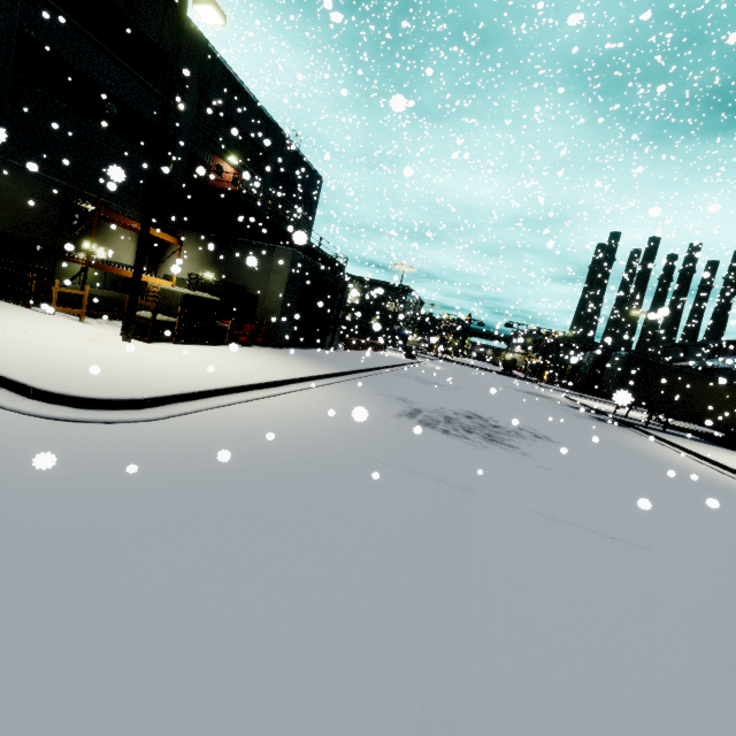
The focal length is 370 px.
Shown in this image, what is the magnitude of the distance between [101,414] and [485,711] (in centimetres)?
582

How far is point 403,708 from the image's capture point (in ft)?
7.30

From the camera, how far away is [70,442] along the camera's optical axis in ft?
15.0

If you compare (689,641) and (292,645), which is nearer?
(292,645)

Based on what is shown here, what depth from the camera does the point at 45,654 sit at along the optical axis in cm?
206

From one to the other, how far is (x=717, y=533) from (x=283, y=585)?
8353 millimetres

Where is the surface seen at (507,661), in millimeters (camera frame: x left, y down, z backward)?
(-1047, 2202, -2758)

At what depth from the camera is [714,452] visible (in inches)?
717

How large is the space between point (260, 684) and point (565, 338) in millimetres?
88973

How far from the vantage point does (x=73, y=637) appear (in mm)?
2189

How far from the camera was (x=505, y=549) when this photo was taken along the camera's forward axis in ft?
14.6

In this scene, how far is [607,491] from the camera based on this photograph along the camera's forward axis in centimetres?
795

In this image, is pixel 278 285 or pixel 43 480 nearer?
pixel 43 480

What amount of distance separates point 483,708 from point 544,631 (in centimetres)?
115

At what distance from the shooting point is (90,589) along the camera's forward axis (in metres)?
2.54

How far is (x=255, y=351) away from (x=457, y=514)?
1225cm

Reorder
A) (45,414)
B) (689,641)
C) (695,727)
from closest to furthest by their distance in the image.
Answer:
(695,727), (689,641), (45,414)

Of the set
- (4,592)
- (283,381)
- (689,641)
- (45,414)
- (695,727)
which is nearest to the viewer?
(4,592)

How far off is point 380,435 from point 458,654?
18.0ft

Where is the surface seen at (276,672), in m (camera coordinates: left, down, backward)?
(0.56, 1.88, -2.27)

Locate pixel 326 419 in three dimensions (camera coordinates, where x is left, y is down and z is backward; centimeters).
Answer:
(96, 117, -841)

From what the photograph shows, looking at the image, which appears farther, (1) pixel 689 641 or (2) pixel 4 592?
(1) pixel 689 641

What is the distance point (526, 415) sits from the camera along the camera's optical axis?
1736 centimetres
